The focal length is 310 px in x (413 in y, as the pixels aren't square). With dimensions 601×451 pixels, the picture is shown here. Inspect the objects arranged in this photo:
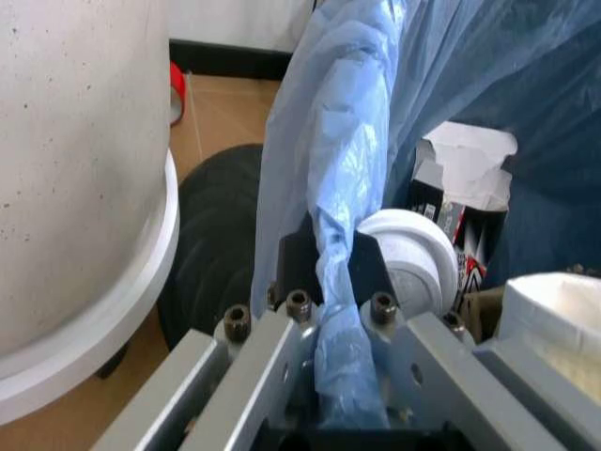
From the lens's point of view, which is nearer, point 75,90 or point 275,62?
point 75,90

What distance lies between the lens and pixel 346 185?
0.116 metres

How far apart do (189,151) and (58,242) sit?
0.400 metres

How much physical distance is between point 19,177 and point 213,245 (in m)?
0.300

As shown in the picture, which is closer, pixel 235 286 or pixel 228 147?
pixel 235 286

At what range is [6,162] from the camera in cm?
16.1

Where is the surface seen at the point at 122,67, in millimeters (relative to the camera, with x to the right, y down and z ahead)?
(-120, -83, 203)

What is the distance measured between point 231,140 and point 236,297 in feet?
0.999

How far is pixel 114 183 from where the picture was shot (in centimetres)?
23.6

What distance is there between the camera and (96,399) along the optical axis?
38.4 centimetres

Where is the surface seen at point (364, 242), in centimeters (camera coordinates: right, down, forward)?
(2.7, 0.4, 12.2)

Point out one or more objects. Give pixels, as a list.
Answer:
- white cup (408, 258)

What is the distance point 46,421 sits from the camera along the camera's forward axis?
36.0 cm

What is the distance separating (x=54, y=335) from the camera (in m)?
0.287

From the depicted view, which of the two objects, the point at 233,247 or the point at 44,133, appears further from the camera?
the point at 233,247

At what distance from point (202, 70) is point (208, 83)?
1.05 inches

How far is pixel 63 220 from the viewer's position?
0.208m

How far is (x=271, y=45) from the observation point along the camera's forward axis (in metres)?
0.743
